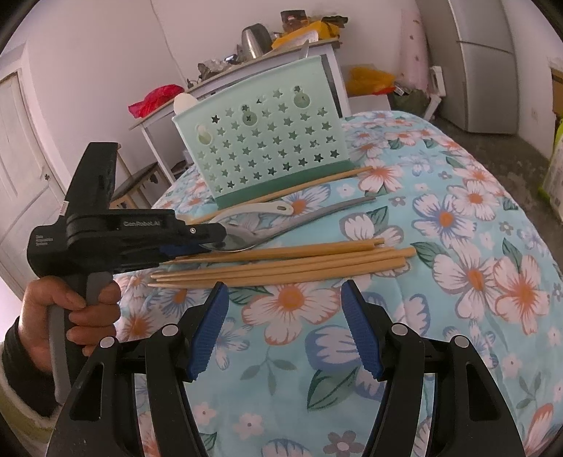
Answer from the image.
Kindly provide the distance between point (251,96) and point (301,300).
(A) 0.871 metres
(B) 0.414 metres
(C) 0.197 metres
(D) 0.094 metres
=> (C) 0.197 metres
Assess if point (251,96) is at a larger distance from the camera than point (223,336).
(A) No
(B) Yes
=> (B) Yes
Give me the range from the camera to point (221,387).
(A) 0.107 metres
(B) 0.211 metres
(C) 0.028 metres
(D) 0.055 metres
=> (A) 0.107 metres
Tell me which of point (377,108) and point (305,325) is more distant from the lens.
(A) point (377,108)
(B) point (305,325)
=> (A) point (377,108)
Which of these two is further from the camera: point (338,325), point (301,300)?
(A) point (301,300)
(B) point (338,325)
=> (A) point (301,300)
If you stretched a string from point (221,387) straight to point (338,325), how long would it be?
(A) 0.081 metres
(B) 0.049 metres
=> (A) 0.081 metres
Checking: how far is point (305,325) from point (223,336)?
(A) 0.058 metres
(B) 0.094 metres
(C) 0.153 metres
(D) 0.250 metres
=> (A) 0.058 metres
